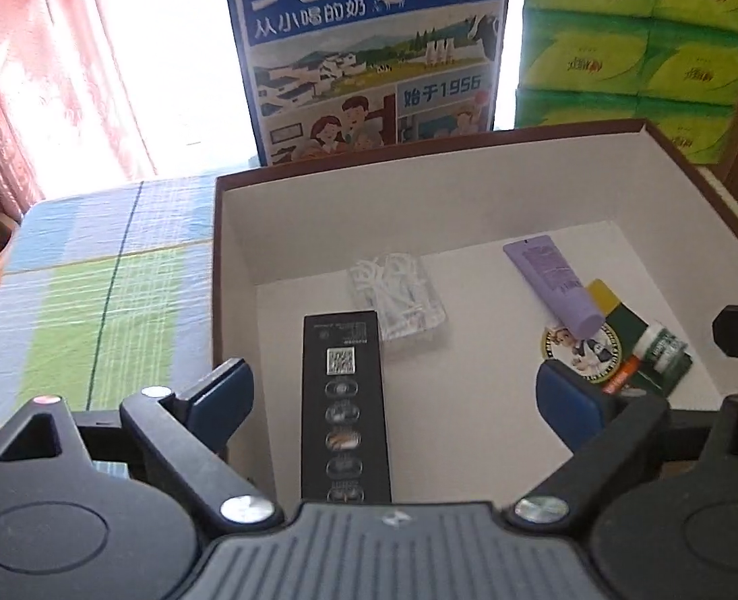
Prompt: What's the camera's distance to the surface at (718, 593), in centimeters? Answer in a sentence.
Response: The surface at (718, 593) lies at roughly 4.0 centimeters from the camera.

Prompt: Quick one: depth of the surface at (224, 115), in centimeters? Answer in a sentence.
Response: The distance from the camera to the surface at (224, 115) is 133.6 centimeters.

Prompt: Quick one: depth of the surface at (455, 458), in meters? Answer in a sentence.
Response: The estimated depth of the surface at (455, 458) from the camera is 0.317 meters.

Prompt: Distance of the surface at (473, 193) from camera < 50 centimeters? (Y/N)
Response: Y

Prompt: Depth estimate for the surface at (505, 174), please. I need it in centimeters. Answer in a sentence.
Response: The surface at (505, 174) is at a depth of 36.8 centimeters.

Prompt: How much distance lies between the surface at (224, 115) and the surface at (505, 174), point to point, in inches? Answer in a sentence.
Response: Taking depth into account, the surface at (224, 115) and the surface at (505, 174) are 46.5 inches apart.

